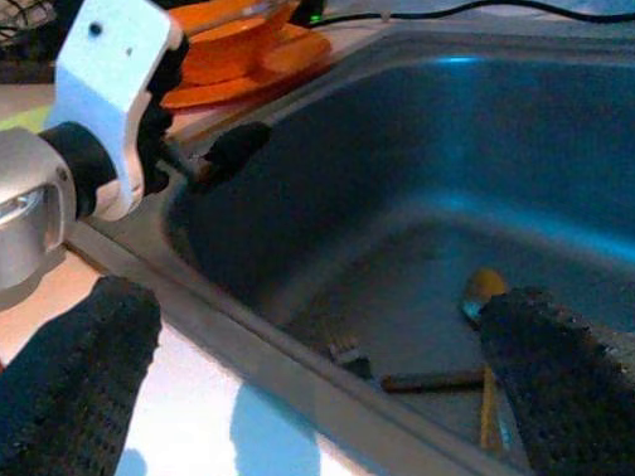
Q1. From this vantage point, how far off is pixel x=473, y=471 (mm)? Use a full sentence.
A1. The estimated depth of pixel x=473, y=471 from the camera is 159 mm.

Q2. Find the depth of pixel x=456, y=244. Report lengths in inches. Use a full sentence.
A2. The z-distance from the camera to pixel x=456, y=244 is 19.5 in.

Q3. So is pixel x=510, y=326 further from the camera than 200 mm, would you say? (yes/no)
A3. No

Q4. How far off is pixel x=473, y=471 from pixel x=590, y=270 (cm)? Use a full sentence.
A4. Measured in 3D, the distance from pixel x=590, y=270 to pixel x=473, y=471 is 33.7 cm.

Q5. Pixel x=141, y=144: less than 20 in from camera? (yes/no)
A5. Yes

